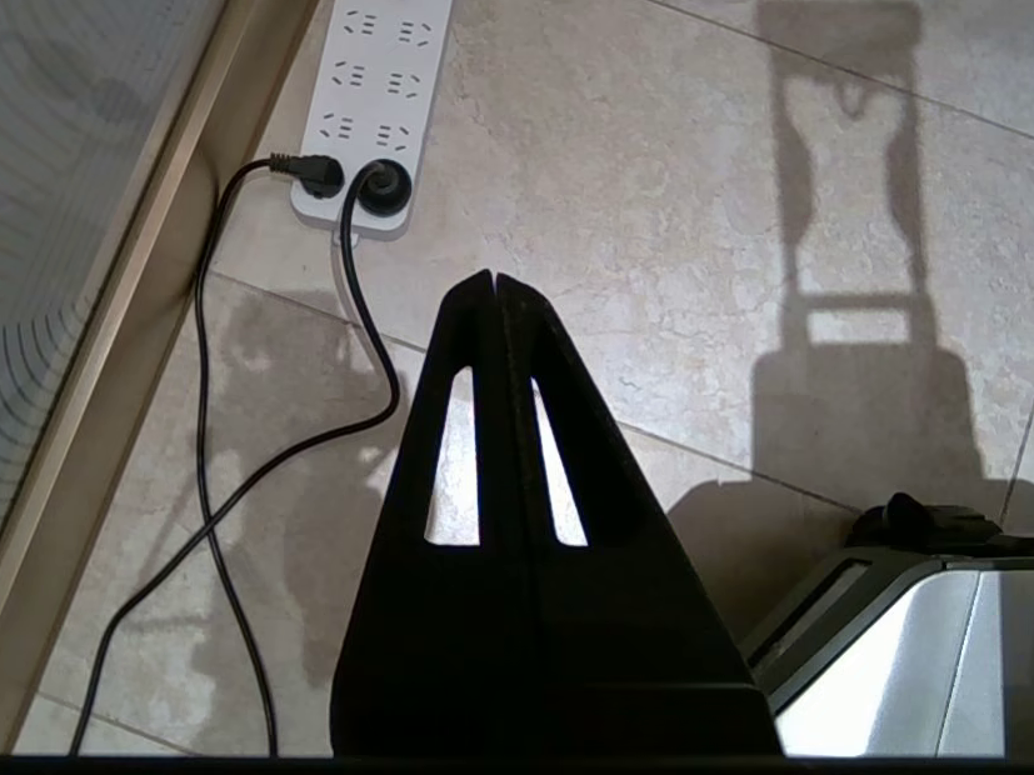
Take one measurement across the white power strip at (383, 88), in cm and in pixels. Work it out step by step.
True size ≈ 8.7 cm
Endpoints: (318, 74), (432, 100)
Size in the image = √((432 - 318)² + (100 - 74)²) = 117 px
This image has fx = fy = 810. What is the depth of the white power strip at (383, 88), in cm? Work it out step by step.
Depth = focal length · true size / size in the image = 810 · 8.7 / 117 = 60.2 cm
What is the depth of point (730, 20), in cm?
64.5
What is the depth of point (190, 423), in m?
0.599
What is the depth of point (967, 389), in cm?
61.5
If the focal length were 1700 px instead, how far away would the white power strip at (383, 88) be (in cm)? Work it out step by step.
Depth = focal length · true size / size in the image = 1700 · 8.7 / 117 = 126.4 cm
